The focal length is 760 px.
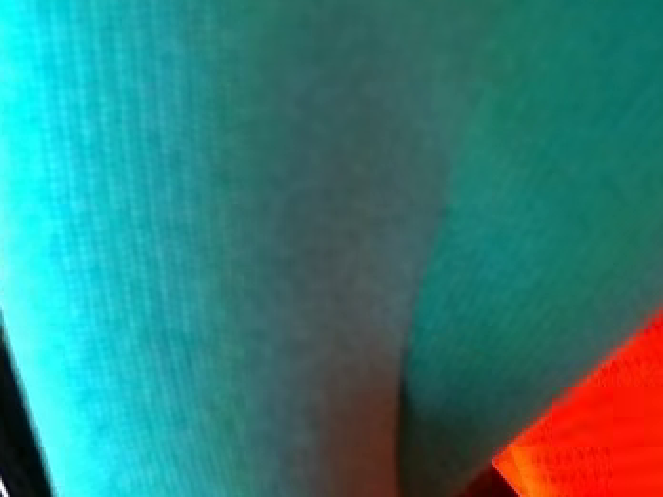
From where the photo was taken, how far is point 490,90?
0.057 m

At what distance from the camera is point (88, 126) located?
0.048 meters

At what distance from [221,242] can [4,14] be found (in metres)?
0.020

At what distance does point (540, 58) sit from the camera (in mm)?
57

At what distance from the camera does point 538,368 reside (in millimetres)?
63

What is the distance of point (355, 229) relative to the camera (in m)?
0.054

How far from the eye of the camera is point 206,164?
49 millimetres

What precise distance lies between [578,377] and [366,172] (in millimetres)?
27

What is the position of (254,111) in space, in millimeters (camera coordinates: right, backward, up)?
(-5, -50, 9)

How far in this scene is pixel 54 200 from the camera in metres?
0.050

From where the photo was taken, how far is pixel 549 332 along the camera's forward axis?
0.203 ft

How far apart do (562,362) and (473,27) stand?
2.7 centimetres

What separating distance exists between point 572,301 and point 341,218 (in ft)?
0.068

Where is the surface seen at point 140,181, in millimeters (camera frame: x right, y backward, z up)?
(-13, -49, 4)

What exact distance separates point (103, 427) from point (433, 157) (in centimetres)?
3.1

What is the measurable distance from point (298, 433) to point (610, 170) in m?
0.030

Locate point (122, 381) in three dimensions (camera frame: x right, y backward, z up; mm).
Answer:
(-15, -52, -9)

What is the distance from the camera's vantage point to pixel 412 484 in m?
0.063
